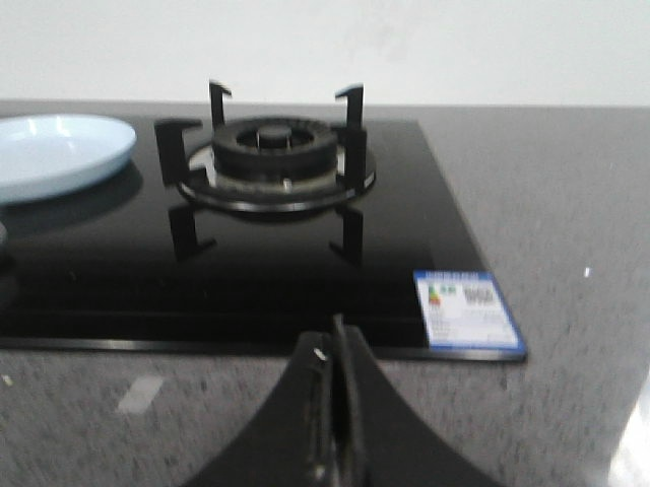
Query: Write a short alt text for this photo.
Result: A dark gripper points toward a black glass-topped gas stove set in a speckled countertop.
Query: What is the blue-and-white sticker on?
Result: The black glass stovetop
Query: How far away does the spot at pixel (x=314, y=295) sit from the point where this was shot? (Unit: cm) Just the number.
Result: 27.9
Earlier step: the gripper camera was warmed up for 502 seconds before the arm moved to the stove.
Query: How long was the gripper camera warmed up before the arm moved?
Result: 502 seconds
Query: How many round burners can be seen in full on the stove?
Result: One
